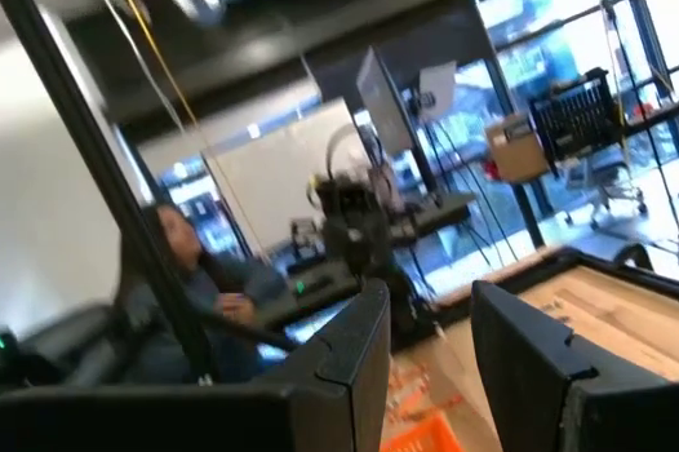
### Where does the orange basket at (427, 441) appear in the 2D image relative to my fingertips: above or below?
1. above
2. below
2

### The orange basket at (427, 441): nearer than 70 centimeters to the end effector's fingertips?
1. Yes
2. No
1

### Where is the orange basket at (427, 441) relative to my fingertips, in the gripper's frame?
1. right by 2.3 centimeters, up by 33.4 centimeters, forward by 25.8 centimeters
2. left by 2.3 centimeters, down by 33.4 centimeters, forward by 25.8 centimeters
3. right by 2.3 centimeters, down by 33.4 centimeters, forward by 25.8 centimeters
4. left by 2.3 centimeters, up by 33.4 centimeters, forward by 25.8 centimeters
3

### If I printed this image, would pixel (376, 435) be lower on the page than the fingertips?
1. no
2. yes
2

